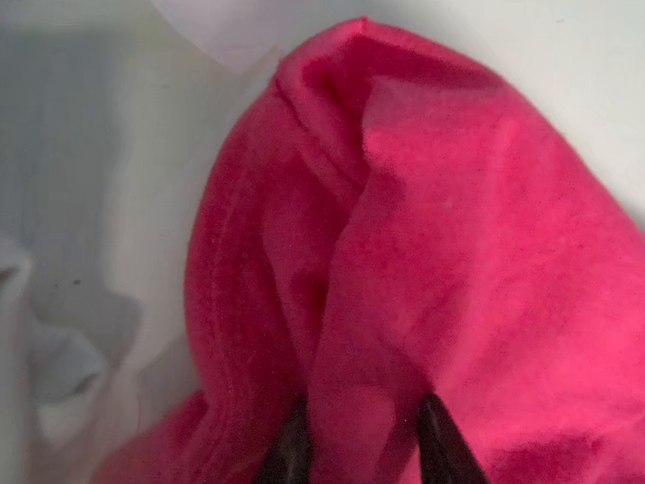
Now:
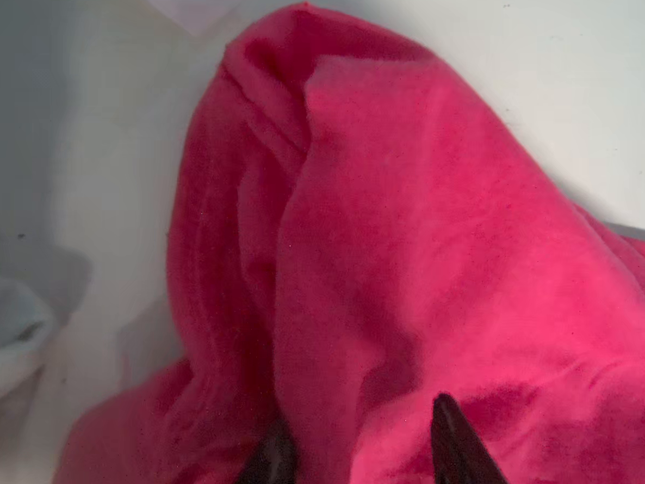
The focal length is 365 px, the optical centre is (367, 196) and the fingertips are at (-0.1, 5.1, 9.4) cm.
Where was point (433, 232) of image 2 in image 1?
[494, 271]
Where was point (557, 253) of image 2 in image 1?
[634, 297]
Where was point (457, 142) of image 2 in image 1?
[526, 177]
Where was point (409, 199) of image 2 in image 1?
[471, 238]
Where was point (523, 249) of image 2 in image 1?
[596, 290]
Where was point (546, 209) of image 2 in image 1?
[624, 250]
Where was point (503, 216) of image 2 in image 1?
[574, 255]
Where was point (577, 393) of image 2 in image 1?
out of view
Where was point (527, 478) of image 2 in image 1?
out of view
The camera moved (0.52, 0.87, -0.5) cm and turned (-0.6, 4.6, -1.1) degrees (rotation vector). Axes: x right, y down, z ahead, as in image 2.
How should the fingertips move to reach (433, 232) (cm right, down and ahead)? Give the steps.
Same point in image 1: (494, 271)
Lens distortion: small
Corrected for the turn = (494, 271) rotated by (0.6, -4.6, 1.1) degrees = (460, 267)
Disparity in y = 267 - 232 = 35 px
Pixels from centre = 267 - 196 = 71 px
Depth = (focal length × move down - pixels from centre × move ahead) / disparity = (365 × 0.87 - 71 × (-0.5)) / 35 = (317.55 - (-35.5)) / 35 = 353.05 / 35 = 10.1 cm
Right of the camera = (x - centre x) × depth / focal length = (433 - 367) × 10.1 / 365 = 1.8 cm
Down from the camera = (y - centre y) × depth / focal length = (232 - 196) × 10.1 / 365 = 1.0 cm
Offset = (right, down, depth) - fingertips = (1.8, 1.0, 10.1) - (-0.1, 5.1, 9.4) = (1.9, -4.1, 0.7) cm
Between the fingers? no
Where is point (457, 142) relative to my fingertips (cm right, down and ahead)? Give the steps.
Same point in image 1: (526, 177)
Lens distortion: small, but non-square pixels can throw off triangulation
Depth ≈ 9.8 cm
Right of the camera = (x - centre x) × depth / focal length = (457 - 367) × 9.8 / 365 = 2.4 cm
Down from the camera = (y - centre y) × depth / focal length = (142 - 196) × 9.8 / 365 = -1.4 cm
Offset = (right, down, depth) - fingertips = (2.4, -1.4, 9.8) - (-0.1, 5.1, 9.4) = (2.5, -6.5, 0.4) cm
Between the fingers? no
